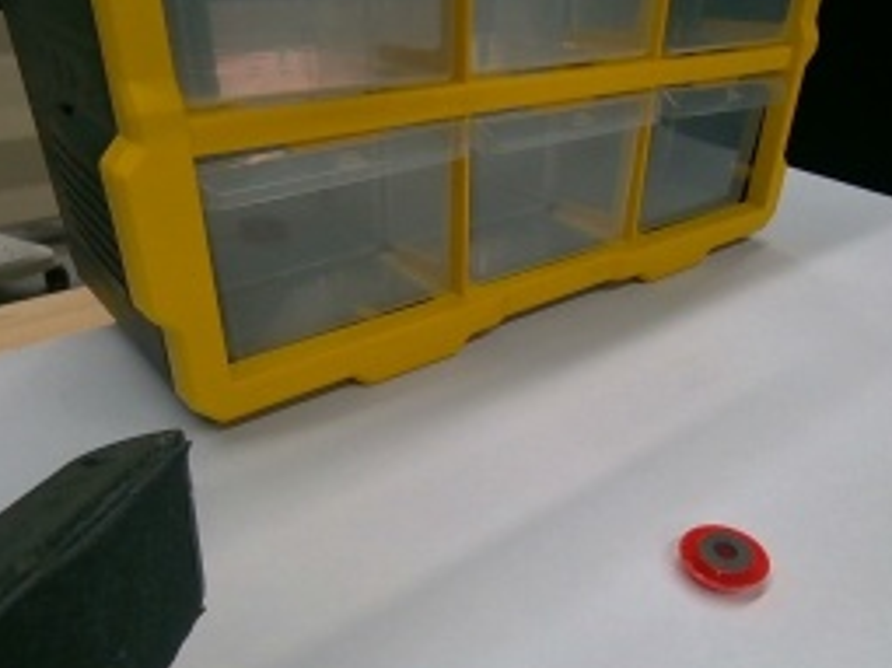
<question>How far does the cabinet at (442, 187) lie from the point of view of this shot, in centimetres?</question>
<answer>33.0</answer>
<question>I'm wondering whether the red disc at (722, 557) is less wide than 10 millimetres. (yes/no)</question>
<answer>No</answer>
